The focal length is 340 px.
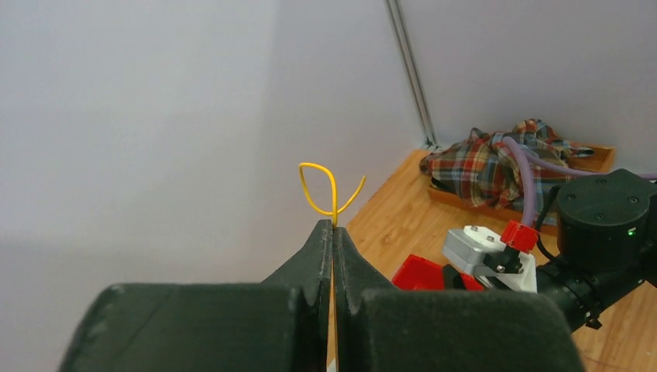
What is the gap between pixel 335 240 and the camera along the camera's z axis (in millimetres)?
121

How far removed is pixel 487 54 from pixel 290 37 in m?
0.494

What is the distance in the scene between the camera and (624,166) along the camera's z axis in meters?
0.793

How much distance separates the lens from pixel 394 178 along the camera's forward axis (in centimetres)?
107.1

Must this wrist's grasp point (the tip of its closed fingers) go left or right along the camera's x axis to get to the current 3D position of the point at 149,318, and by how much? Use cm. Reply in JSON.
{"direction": "left", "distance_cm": 1.7}

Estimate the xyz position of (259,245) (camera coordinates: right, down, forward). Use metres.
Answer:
(-0.185, 0.137, 0.821)

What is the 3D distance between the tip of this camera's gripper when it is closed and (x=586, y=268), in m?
0.248

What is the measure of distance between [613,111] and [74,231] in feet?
3.630

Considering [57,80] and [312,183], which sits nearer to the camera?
[57,80]

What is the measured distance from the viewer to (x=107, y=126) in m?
0.567

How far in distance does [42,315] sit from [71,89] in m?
0.385

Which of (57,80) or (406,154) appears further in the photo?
(406,154)

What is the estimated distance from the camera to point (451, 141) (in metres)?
1.118

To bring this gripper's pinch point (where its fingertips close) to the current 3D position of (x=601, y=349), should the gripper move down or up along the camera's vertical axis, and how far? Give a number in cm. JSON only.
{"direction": "down", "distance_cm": 24.3}

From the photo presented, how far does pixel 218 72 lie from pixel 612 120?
2.848 feet

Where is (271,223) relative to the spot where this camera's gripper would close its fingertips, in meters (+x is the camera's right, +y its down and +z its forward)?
(-0.155, 0.066, 0.681)

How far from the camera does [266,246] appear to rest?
83.8cm

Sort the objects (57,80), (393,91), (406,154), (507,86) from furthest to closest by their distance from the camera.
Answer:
(406,154) → (393,91) → (507,86) → (57,80)

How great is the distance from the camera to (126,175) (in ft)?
1.979

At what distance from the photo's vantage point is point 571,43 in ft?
2.303

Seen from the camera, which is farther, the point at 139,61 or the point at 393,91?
the point at 393,91

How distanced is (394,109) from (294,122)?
14.57 inches

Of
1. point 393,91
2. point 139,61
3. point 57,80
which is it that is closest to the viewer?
point 57,80

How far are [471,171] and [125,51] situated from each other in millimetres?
719

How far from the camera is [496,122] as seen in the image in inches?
37.41

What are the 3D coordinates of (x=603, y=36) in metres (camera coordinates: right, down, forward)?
(0.536, -0.304, 0.659)

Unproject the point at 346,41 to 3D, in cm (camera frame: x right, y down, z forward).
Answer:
(3.1, -38.0, 85.7)
